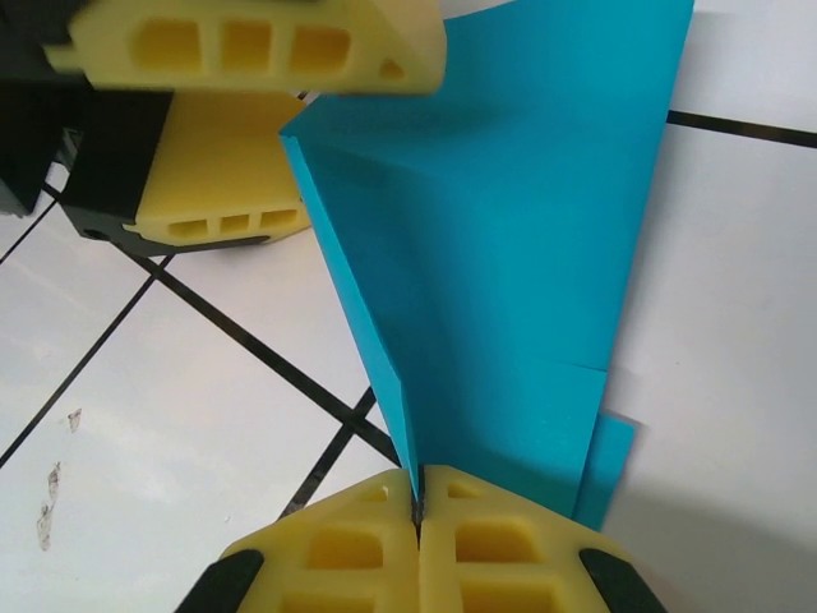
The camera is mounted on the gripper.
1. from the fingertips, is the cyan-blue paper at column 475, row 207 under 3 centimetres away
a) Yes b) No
b
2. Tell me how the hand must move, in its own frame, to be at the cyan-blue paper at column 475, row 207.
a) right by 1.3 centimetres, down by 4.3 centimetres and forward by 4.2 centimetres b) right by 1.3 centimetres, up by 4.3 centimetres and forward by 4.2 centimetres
b
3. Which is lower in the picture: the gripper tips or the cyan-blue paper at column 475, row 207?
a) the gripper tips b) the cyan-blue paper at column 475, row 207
a
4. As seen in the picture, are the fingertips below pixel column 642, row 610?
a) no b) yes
a
